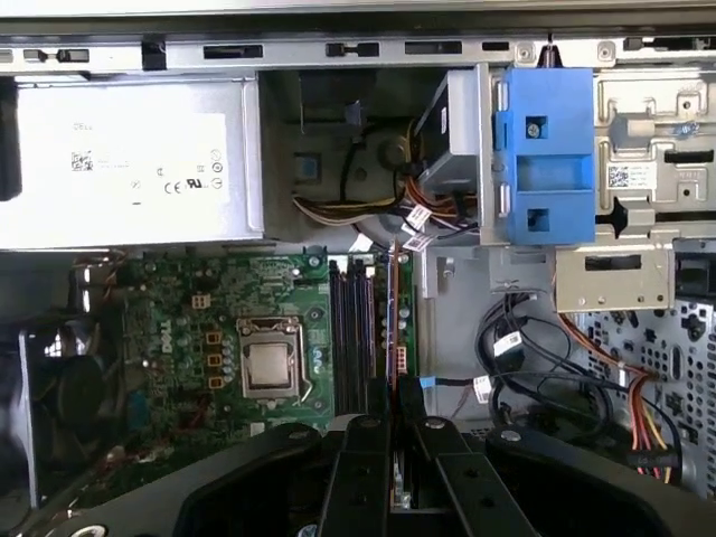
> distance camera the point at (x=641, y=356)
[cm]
around 30.8cm
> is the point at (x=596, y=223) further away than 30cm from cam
no
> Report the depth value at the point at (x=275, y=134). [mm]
around 265mm
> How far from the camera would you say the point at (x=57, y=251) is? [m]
around 0.271m
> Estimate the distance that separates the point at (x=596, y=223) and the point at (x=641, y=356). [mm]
around 146mm
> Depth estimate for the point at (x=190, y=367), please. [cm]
around 36.2cm
